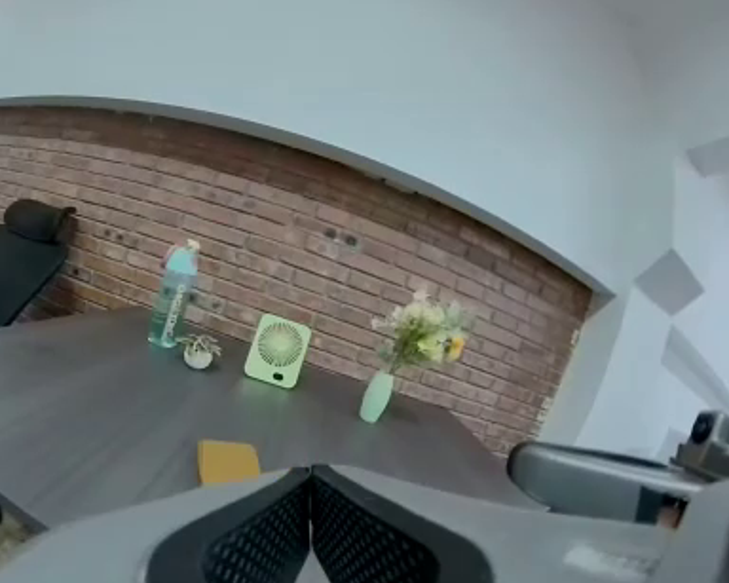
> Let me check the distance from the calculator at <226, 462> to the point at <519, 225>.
It comes to 1.043 m.
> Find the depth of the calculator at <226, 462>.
Estimated at 0.289 m.
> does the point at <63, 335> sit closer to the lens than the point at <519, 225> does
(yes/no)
yes
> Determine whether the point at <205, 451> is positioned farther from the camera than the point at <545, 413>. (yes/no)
no
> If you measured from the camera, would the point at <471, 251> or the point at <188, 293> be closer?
Closer: the point at <188, 293>
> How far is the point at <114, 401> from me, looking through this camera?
It's 0.317 m away.
